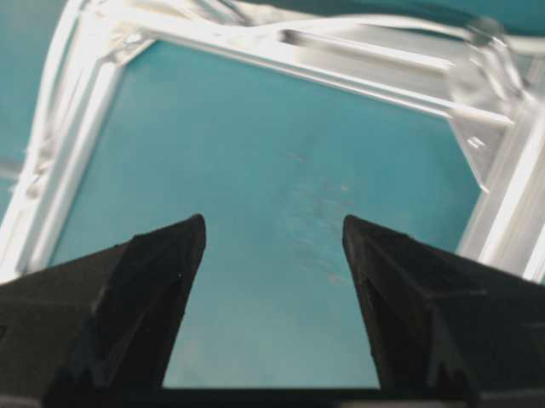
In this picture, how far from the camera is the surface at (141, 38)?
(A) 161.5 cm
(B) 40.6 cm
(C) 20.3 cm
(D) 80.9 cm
B
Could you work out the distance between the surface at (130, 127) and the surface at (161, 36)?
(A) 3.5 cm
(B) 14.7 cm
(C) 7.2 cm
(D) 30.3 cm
C
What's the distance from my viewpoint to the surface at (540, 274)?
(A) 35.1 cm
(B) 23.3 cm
B
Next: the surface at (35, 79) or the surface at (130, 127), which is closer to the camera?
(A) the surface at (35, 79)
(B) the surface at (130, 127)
B
